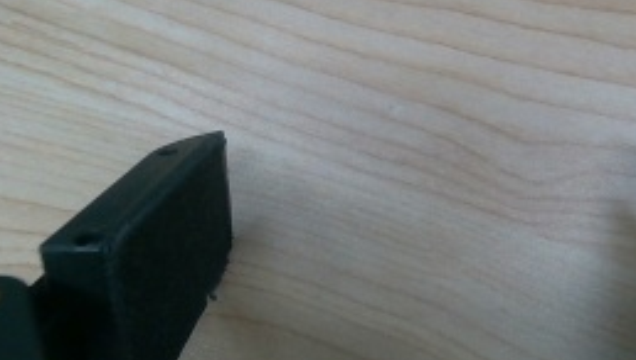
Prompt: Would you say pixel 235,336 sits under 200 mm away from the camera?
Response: Yes

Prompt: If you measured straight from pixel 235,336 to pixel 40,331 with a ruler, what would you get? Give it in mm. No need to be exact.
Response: Approx. 46 mm

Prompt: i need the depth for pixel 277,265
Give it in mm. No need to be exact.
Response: Approx. 104 mm

